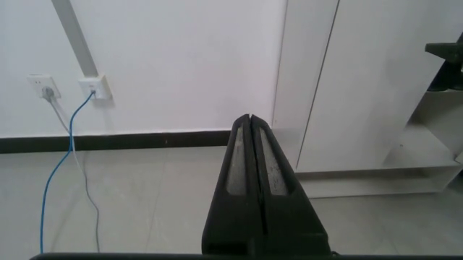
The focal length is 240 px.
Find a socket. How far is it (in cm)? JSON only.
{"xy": [92, 84], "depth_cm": 57.5}
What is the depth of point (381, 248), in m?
0.542
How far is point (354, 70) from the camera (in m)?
0.382
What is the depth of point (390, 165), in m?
0.571
